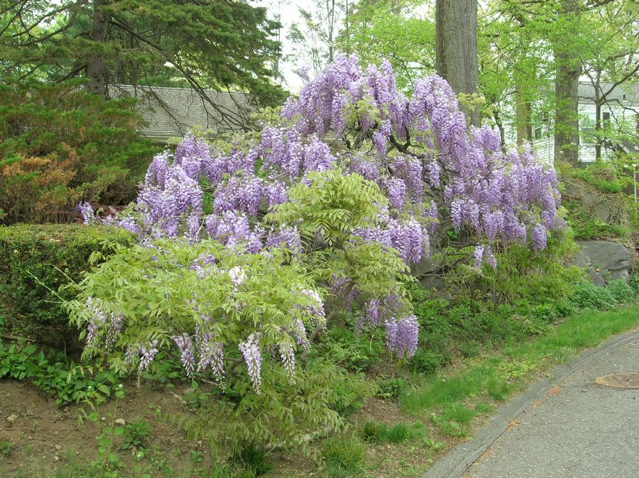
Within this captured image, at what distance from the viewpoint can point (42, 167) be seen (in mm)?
8023

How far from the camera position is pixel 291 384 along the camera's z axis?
402cm

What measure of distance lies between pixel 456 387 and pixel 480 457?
4.23 feet

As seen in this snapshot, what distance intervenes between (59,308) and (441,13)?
8731mm

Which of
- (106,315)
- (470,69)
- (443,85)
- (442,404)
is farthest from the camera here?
(470,69)

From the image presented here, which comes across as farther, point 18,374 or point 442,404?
point 442,404

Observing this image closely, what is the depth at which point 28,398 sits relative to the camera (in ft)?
14.2

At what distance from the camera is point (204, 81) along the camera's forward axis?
41.3 ft

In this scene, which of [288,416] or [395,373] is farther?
[395,373]

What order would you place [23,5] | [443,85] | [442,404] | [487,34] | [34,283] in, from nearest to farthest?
[34,283], [442,404], [443,85], [23,5], [487,34]

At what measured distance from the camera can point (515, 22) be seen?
61.3ft

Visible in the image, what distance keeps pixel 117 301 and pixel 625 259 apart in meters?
13.3

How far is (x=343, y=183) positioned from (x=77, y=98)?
6.84 metres

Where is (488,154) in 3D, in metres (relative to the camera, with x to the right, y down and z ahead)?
(2.28, -1.15, 7.66)

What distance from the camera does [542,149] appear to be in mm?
25703

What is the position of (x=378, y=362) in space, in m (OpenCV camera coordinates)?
(0.67, 1.39, 6.36)

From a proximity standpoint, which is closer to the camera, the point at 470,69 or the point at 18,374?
the point at 18,374

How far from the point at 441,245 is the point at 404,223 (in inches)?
115

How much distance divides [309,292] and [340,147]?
10.4 feet

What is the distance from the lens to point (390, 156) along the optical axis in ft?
22.3

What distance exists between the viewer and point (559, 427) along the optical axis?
16.6 ft

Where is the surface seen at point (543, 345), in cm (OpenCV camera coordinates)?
(312, 148, 788)

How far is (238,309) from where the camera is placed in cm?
338
